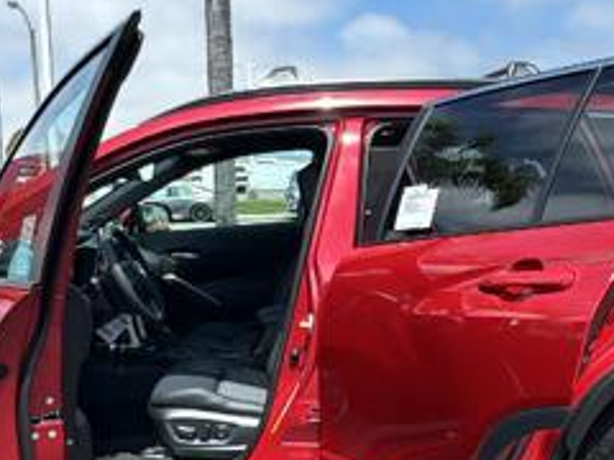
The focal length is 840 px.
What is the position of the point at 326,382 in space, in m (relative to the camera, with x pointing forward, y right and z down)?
(2.52, 0.06, 0.46)

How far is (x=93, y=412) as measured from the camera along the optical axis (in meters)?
3.08

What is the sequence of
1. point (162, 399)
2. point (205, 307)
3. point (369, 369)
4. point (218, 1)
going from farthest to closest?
point (218, 1) → point (205, 307) → point (162, 399) → point (369, 369)

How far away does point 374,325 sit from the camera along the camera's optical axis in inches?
92.7

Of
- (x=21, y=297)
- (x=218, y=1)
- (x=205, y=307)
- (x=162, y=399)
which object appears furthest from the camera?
(x=218, y=1)

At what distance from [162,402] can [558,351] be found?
1.46 m

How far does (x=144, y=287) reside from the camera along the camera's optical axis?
3.70 m

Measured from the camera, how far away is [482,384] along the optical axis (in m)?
2.13

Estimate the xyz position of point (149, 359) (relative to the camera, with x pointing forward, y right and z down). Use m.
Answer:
(3.33, -0.63, 0.52)

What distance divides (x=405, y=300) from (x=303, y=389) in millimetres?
527

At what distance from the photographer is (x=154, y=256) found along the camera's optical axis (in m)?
4.49

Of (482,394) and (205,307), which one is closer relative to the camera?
(482,394)

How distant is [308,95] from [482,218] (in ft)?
2.63

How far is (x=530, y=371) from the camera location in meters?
2.08

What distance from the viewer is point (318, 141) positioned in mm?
2964

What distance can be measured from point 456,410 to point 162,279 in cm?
242

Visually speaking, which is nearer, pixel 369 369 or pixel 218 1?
pixel 369 369

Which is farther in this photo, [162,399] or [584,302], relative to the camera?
[162,399]

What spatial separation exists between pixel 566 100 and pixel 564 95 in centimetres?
2

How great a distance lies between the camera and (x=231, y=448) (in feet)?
9.30

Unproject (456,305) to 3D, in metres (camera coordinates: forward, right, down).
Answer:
(2.19, 0.39, 0.20)

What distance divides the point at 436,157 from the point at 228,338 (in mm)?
1672

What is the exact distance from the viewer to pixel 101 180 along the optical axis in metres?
2.80
